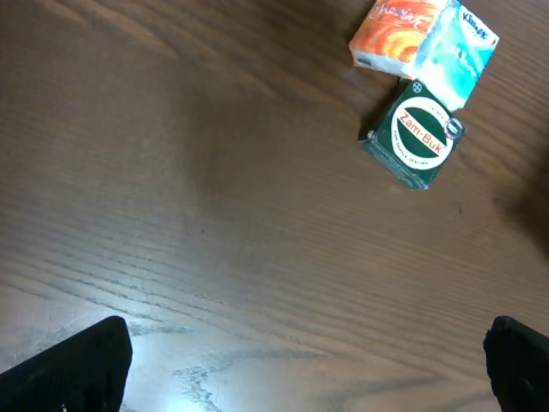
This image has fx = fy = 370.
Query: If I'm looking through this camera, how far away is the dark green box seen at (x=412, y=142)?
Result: I'd say 28.5 cm.
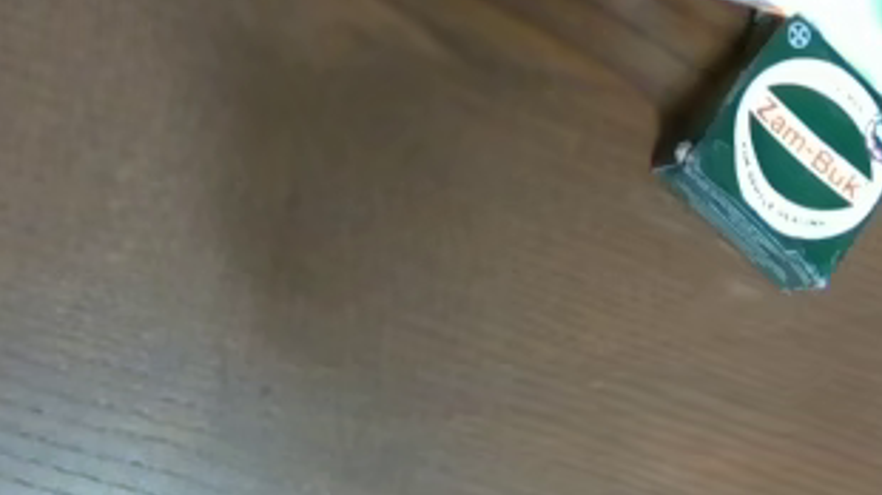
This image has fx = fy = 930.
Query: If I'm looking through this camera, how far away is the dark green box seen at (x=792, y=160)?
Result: I'd say 28.5 cm.
